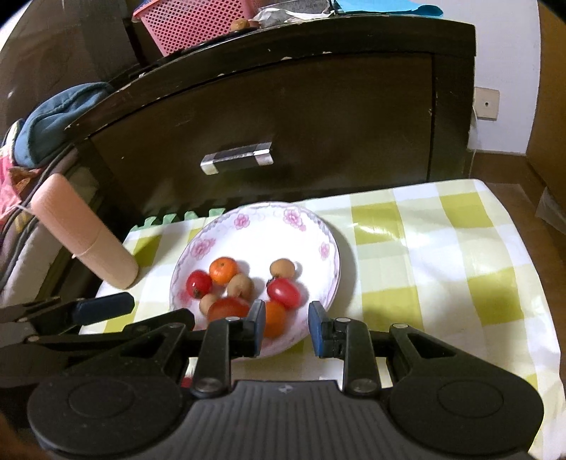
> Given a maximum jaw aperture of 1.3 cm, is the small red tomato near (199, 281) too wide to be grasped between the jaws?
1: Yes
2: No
1
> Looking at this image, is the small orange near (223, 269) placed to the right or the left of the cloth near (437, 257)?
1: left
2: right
1
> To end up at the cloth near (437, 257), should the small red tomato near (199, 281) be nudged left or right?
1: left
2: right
2
